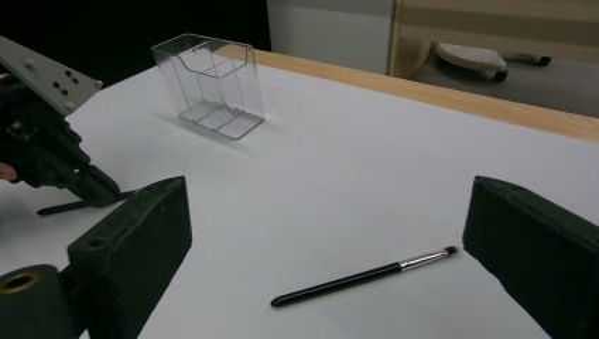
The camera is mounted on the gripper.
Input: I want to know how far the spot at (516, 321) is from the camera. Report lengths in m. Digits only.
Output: 0.205
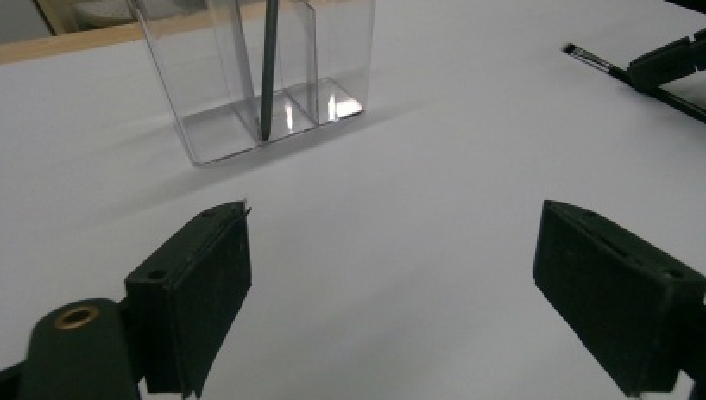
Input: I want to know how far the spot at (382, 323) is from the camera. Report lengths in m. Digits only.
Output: 0.167
